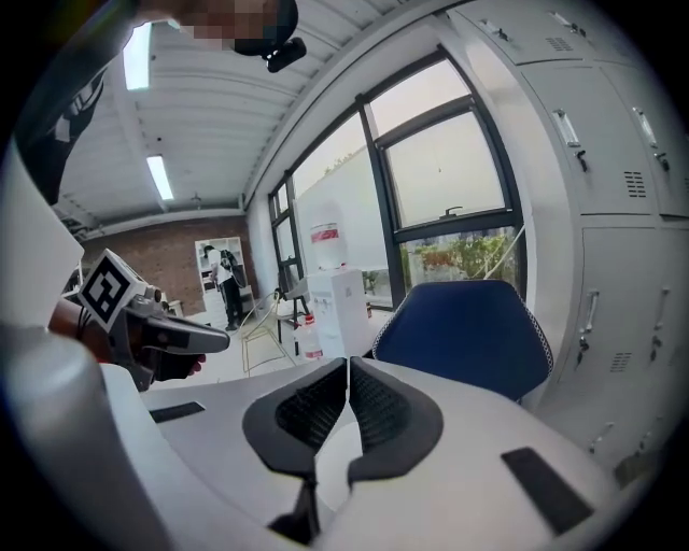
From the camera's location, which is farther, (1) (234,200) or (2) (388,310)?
(1) (234,200)

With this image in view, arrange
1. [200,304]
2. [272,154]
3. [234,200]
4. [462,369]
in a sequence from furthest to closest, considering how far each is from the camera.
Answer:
1. [234,200]
2. [200,304]
3. [272,154]
4. [462,369]

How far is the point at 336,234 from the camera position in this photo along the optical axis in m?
1.09

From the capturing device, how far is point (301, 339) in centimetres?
134.0

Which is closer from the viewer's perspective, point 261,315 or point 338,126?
point 338,126

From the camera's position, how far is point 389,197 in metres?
1.30

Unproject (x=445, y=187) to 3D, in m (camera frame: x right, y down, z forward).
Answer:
(0.730, -0.661, 1.003)

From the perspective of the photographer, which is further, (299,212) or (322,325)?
(299,212)

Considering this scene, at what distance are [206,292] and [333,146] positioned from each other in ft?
12.76

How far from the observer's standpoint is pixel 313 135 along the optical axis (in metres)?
1.78

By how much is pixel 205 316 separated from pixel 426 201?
473.0cm

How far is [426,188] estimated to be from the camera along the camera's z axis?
110.0 cm

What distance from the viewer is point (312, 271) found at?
2.60 m

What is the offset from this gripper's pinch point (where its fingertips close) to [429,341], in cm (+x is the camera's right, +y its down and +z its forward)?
(23.6, 12.6, 29.8)

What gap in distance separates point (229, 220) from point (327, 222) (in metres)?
3.93

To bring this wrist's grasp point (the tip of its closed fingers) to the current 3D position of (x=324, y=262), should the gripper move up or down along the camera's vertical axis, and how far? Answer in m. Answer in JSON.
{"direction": "up", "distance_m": 0.162}

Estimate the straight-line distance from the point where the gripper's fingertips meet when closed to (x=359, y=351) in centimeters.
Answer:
118.1

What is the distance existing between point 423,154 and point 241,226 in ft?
14.17

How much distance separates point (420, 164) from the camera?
107.7cm

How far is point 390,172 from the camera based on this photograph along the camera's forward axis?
50.03 inches

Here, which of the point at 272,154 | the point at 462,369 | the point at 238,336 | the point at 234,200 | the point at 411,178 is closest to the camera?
the point at 462,369

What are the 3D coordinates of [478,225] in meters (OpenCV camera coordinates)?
(0.888, -0.348, 0.887)

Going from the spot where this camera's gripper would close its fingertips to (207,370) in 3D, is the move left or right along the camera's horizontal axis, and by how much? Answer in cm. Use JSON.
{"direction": "left", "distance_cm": 176.0}

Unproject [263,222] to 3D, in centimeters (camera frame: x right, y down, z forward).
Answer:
(-180.0, -119.2, 319.8)

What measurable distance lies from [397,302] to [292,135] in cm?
247.5

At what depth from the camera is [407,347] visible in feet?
1.42

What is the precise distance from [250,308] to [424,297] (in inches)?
159.75
